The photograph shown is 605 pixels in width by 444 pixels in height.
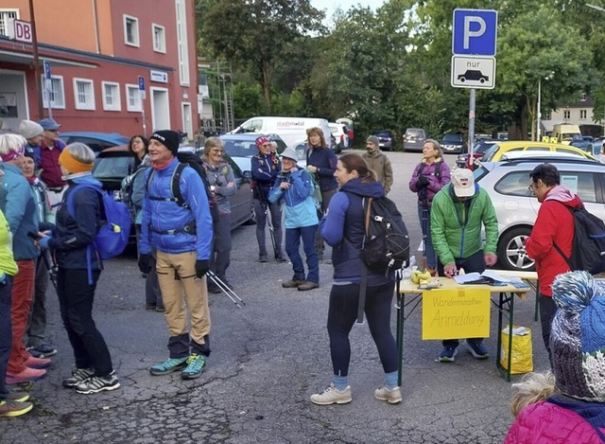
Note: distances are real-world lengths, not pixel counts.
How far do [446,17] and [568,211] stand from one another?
4271 cm

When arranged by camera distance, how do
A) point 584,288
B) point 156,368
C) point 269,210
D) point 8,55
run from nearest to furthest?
1. point 584,288
2. point 156,368
3. point 269,210
4. point 8,55

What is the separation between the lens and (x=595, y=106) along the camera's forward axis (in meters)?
54.4

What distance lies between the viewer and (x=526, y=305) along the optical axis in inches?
280

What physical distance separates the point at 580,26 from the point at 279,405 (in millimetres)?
45820

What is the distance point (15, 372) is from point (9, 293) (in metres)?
0.95

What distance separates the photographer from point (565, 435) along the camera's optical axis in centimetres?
164

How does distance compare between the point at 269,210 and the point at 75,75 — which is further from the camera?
the point at 75,75

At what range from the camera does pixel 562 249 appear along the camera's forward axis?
4387 millimetres

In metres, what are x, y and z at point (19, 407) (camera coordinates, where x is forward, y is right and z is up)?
(4.39, -1.99, -1.31)

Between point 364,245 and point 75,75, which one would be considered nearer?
point 364,245

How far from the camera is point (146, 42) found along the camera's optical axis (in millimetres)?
31719

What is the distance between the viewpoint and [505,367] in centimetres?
502

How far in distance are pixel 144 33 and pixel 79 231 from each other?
2938cm

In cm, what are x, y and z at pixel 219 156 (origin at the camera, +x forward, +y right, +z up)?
(782, -104, 82)

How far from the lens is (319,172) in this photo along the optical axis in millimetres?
8891

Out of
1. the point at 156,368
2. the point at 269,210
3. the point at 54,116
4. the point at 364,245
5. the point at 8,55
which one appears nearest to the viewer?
the point at 364,245

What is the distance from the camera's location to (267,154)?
29.3ft

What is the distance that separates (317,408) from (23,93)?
19.6m

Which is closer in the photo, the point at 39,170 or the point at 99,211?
the point at 99,211

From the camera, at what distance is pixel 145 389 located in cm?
482

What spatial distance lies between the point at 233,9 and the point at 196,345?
156 feet

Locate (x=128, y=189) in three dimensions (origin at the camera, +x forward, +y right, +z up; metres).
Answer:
(7.63, -2.14, 0.39)
